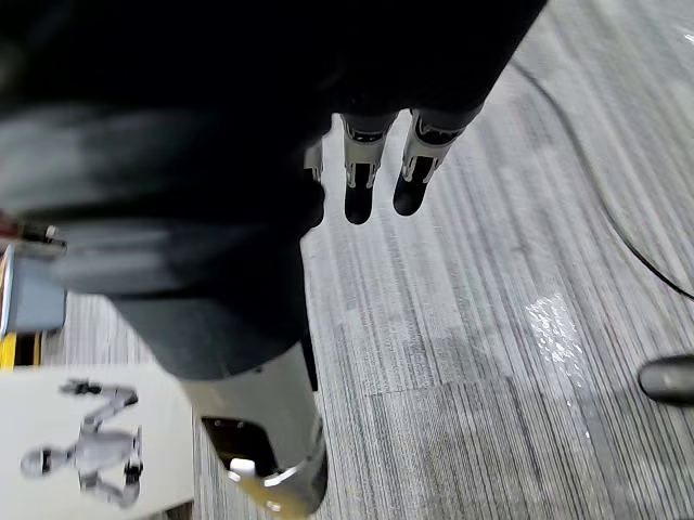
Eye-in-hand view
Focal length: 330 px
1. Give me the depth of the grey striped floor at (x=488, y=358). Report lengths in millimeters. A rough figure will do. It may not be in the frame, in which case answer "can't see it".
567
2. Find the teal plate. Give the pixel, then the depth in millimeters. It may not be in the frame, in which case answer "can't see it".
can't see it
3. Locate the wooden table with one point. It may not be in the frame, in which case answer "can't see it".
can't see it
